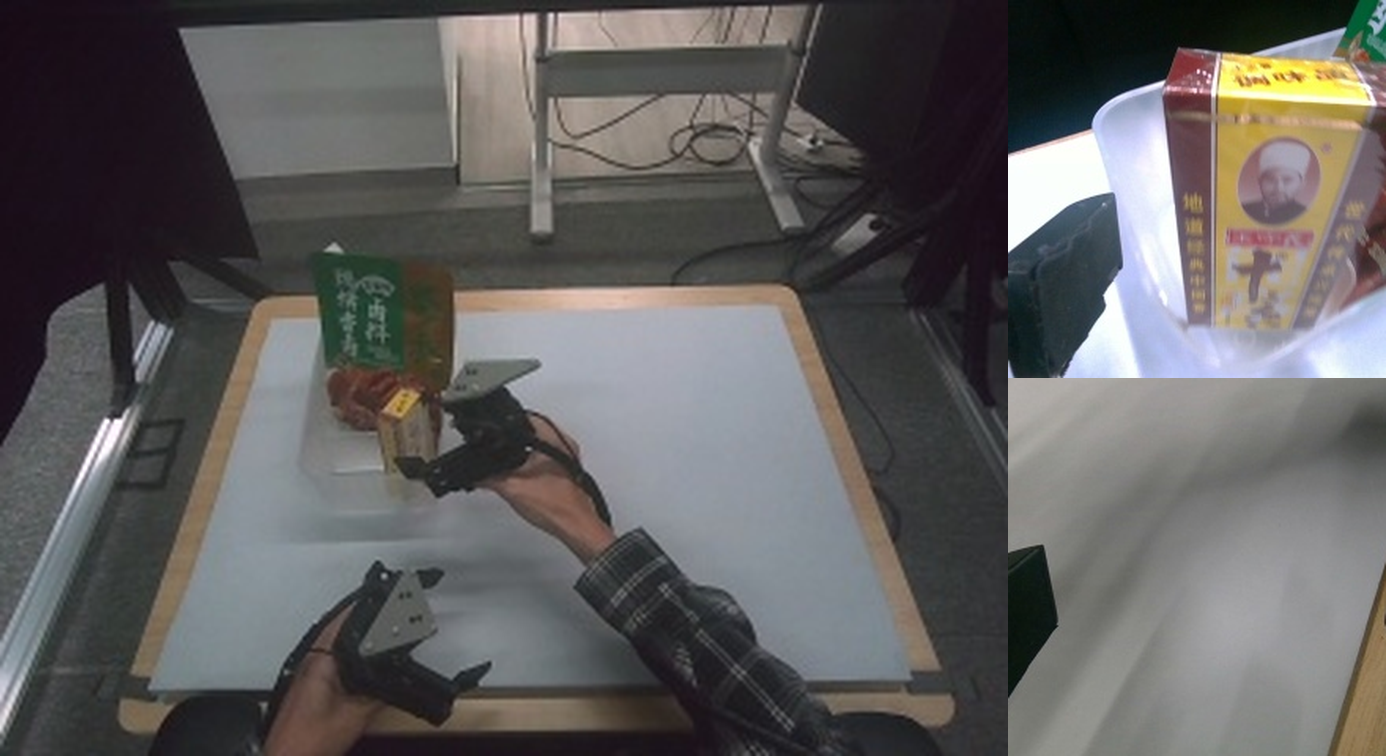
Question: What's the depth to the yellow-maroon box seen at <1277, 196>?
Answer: 10.4cm

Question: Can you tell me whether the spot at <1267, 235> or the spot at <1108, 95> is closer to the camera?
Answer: The spot at <1267, 235>

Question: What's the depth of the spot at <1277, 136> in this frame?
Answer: 8.9cm

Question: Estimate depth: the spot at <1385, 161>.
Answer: 9.0cm

